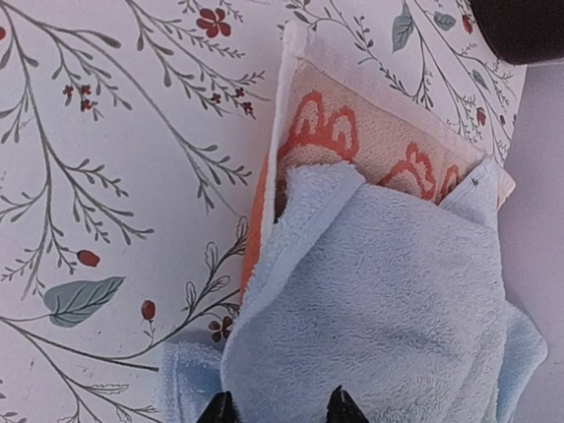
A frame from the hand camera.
- how far left right up down to get on the peach-orange printed towel at <337, 115>
Report lengths in cm.
- It needs 2.7 cm right and 7.4 cm up.
- Are your fingers closer to the white floral-patterned table sheet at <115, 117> or the plain pale blue soft towel at <374, 299>?
- Pretty sure it's the plain pale blue soft towel.
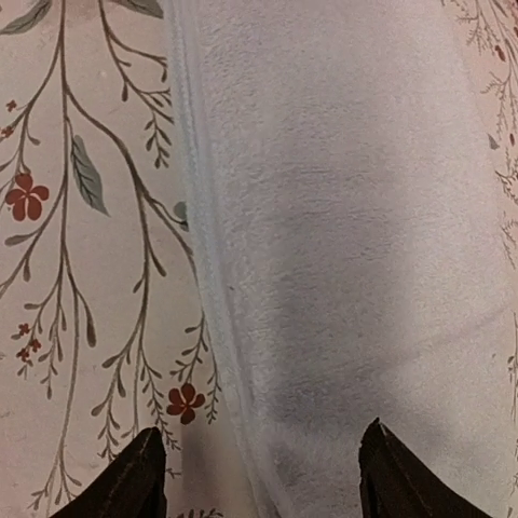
- how far left right up down to get on the towel at <344, 194>
Report lengths in cm.
- It needs 3.4 cm right and 4.7 cm up.
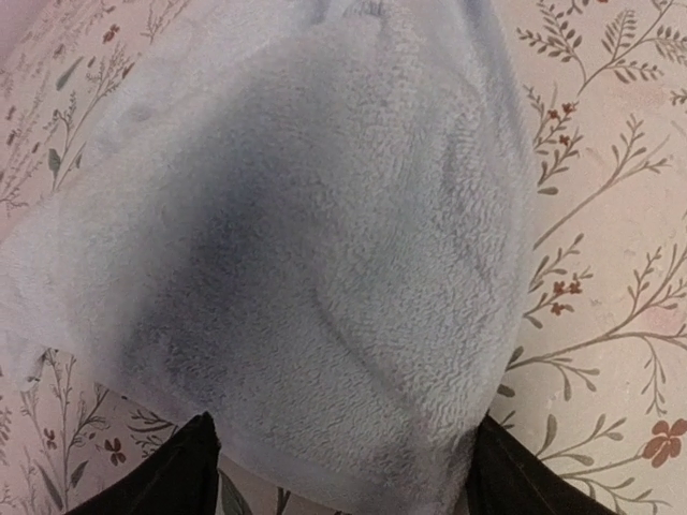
- how far left right up down to get on the white floral-patterned table sheet at <593, 391>
Report lengths in cm.
- It needs 7.6 cm right and 1.2 cm up.
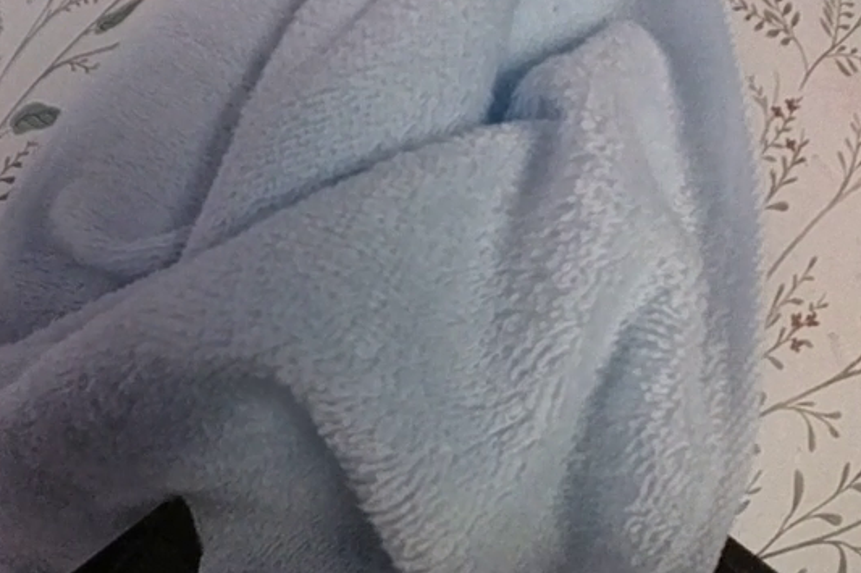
- how far left right up down to get on the towel at <375, 268>
Report lengths in cm.
- It needs 0.8 cm left and 4.9 cm up.
